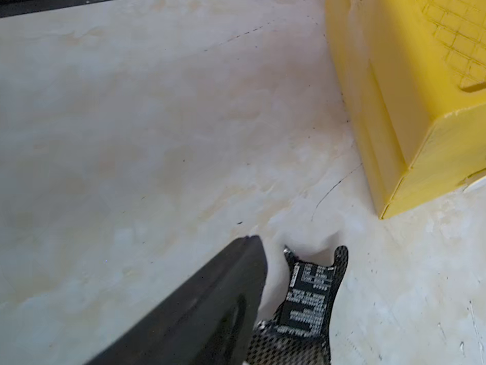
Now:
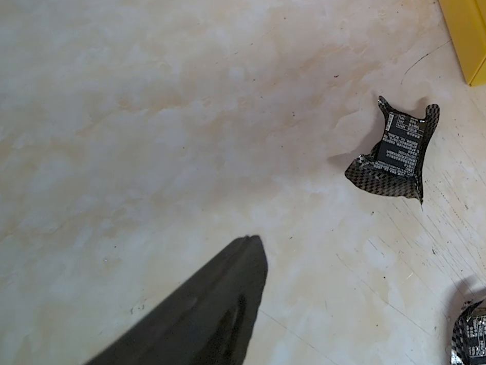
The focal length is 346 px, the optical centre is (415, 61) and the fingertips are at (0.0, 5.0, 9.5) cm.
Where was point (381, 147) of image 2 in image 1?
[284, 309]
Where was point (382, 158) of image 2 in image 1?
[286, 322]
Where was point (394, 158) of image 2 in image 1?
[299, 320]
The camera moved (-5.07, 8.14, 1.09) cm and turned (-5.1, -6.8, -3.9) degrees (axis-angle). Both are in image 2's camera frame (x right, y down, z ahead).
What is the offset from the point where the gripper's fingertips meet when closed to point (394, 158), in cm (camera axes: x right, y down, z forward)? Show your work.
In image 1: (299, 320)
Lens distortion: small, but non-square pixels can throw off triangulation
Depth by eye ≈ 27.4 cm
Right of the camera ≈ -1.6 cm
Down from the camera ≈ 7.2 cm
Offset = (right, down, depth) − fingertips = (-1.6, 7.2, 27.4) − (0.0, 5.0, 9.5) = (-1.6, 2.2, 17.9) cm
Is that point where the fingertips would close? no
